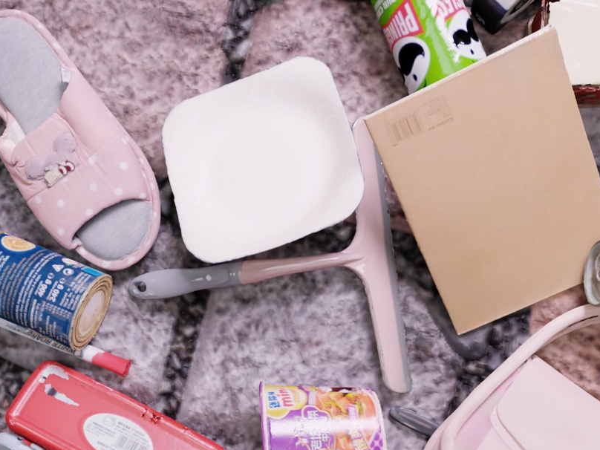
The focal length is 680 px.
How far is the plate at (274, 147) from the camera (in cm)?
59.1
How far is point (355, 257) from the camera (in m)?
0.587
